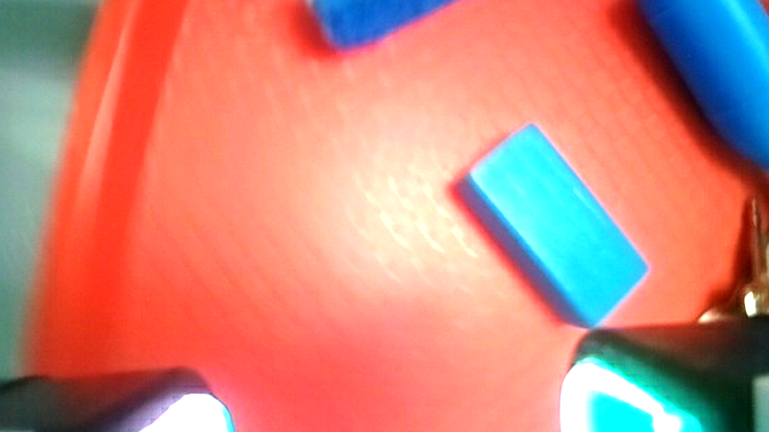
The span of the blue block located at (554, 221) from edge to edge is 32 mm.
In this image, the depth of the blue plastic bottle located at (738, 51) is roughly 146 mm.
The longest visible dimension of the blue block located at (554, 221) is 62 mm.
